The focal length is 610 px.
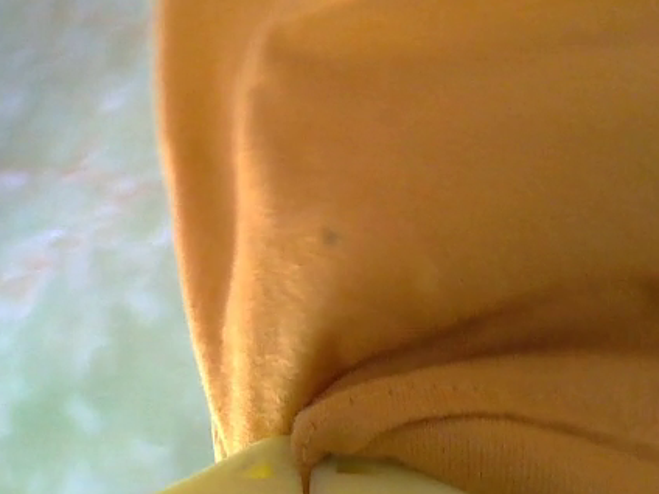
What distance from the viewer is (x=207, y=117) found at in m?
0.18

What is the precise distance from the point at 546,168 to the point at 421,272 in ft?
0.11

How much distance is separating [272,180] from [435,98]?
42 millimetres

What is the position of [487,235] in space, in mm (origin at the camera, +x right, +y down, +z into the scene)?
(32, -2, 125)

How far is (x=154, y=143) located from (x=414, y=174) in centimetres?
10.5

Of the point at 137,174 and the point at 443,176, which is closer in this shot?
the point at 443,176

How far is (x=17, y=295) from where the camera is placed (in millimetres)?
233

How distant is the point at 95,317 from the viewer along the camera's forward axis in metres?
0.21

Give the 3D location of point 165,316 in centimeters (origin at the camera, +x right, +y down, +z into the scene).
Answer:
(-5.5, 2.3, 20.1)

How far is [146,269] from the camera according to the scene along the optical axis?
0.20 metres

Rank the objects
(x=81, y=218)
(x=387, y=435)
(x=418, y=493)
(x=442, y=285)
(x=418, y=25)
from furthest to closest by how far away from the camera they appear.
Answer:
(x=81, y=218) → (x=418, y=25) → (x=442, y=285) → (x=387, y=435) → (x=418, y=493)

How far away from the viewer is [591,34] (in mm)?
134

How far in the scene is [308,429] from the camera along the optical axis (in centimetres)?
9.1

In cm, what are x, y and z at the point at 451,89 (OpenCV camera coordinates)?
(2.8, -3.6, 13.9)

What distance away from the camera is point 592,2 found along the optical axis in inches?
5.35

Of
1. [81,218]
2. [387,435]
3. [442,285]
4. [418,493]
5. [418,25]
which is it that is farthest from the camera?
[81,218]

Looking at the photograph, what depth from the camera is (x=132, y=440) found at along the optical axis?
20.9 centimetres

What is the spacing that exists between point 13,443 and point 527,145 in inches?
8.78

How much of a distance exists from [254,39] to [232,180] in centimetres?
4.1

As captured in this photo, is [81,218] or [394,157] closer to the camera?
[394,157]

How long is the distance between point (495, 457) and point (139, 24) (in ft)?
0.59

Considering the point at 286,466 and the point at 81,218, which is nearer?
the point at 286,466

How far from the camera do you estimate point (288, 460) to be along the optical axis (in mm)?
83
